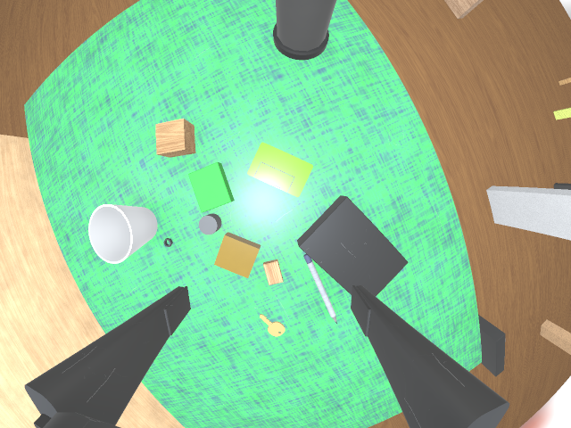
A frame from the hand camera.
> Which of the box located at (x=351, y=248) and the key located at (x=273, y=326) is at the front, depth-wise?
box
> distance from the cap located at (x=210, y=224) to the block located at (x=237, y=254) (cm)? Just the number.
5.9
> How far apart, point to point, are the box located at (x=351, y=248) and the key located at (x=273, y=326) (cm)? Just the number.
18.9
> How far is the pen located at (x=320, y=287) from me, looking through this camera (cm)? Just the number.
38.6
> Checking: how far is the cap located at (x=210, y=224) from my camera right now (cm)? Just the number.
35.5
> Estimate depth: the card located at (x=280, y=169). [cm] Just the number.
37.4
> Compute the depth of the block located at (x=237, y=254) in camera coordinates. [cm] Just the number.
36.3
> Depth estimate for the spot at pixel (x=498, y=299), please. [cm] Just the number.
129.9
